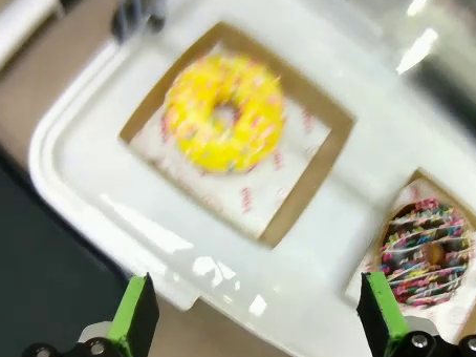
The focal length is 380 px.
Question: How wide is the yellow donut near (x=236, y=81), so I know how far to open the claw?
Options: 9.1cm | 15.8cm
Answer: 9.1cm

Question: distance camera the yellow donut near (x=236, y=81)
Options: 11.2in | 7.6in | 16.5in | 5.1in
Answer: 11.2in

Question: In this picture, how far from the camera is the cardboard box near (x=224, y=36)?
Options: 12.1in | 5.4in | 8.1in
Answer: 12.1in

